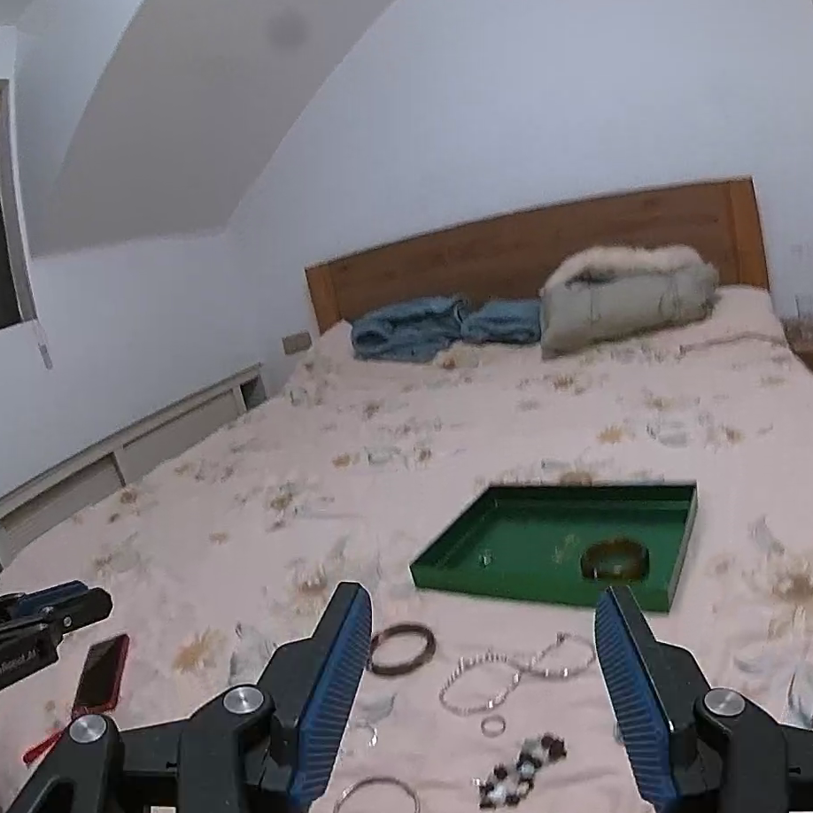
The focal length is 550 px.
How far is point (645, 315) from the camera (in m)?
1.478
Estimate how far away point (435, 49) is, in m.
1.772
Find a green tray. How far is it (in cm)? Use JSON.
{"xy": [678, 558], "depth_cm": 51.9}
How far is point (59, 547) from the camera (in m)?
0.953
